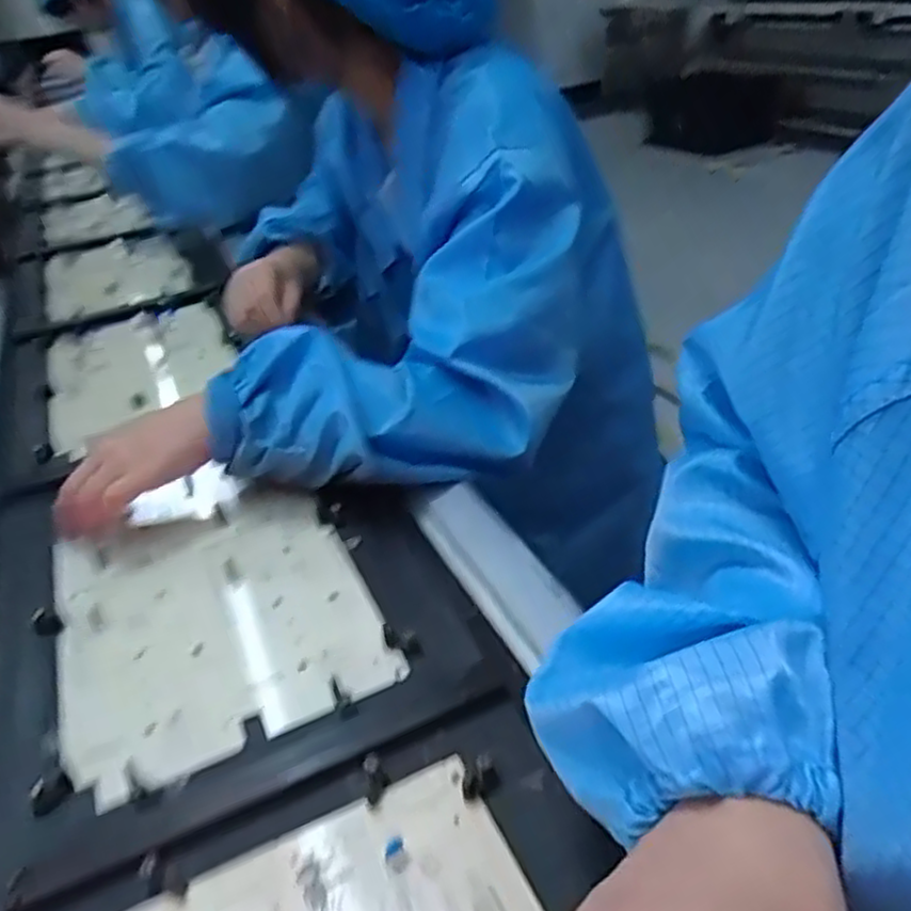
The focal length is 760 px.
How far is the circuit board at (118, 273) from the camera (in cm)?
101.3
